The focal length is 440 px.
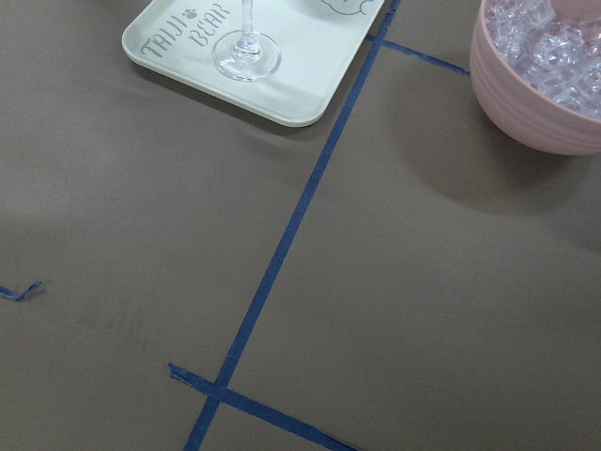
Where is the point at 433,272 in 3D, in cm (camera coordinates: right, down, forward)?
(11.4, 3.8, 37.5)

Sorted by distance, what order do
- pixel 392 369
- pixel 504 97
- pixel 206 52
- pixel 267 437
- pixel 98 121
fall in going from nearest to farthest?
pixel 267 437 → pixel 392 369 → pixel 504 97 → pixel 98 121 → pixel 206 52

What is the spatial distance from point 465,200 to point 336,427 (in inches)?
9.17

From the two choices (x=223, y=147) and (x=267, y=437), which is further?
(x=223, y=147)

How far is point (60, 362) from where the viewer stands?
0.318 m

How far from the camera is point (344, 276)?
36.6cm

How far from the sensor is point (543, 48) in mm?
405

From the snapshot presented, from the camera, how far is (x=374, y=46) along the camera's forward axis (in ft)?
1.597

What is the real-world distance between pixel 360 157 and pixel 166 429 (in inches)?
11.11

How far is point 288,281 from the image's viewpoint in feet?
1.181

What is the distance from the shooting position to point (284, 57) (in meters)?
0.465

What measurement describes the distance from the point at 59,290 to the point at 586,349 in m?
0.426

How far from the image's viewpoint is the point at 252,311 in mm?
347

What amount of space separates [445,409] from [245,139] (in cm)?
28.8

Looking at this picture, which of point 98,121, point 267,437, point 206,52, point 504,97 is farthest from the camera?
point 206,52

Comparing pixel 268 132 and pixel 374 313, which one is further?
pixel 268 132

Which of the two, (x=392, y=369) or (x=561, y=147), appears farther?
(x=561, y=147)

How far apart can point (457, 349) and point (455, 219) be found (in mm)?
118

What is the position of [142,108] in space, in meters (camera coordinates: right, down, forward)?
(-0.153, -0.115, 0.422)

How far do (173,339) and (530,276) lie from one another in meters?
0.304

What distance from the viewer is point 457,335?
13.89 inches

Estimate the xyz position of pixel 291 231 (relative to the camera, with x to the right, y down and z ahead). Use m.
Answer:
(-0.008, 0.003, 0.380)

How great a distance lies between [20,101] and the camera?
413 millimetres
